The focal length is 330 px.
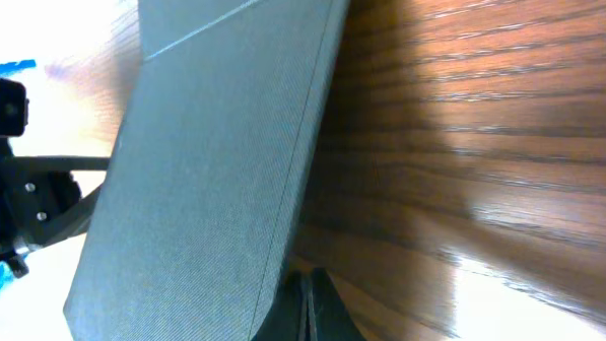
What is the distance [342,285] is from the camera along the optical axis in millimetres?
131

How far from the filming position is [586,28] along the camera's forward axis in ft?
0.216

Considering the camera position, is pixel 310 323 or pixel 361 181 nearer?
pixel 310 323

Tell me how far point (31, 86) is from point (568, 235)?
1.217 metres

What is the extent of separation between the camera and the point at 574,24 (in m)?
0.067

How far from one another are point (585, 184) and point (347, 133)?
0.217 ft

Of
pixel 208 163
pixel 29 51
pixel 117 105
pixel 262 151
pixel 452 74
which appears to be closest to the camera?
pixel 452 74

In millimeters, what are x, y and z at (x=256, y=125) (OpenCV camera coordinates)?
(-16, -16, 116)

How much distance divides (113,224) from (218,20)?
12.8 centimetres

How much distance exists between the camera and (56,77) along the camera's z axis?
62.1cm

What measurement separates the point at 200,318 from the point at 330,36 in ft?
0.327

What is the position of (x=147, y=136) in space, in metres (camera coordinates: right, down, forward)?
(-0.088, -0.019, 0.185)

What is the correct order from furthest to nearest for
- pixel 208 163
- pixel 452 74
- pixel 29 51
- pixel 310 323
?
pixel 29 51
pixel 208 163
pixel 452 74
pixel 310 323

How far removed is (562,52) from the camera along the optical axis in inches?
2.72

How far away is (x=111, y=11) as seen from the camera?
11.67 inches

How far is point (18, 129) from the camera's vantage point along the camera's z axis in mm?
248

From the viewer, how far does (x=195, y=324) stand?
0.362ft

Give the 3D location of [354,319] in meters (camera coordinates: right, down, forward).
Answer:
(0.021, 0.059, 0.130)

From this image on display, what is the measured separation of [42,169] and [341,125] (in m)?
0.220

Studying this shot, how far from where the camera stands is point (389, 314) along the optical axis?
116 millimetres

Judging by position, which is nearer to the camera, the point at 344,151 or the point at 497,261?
the point at 497,261

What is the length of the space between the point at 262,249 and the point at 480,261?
0.200ft

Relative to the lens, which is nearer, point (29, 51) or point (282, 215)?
point (282, 215)
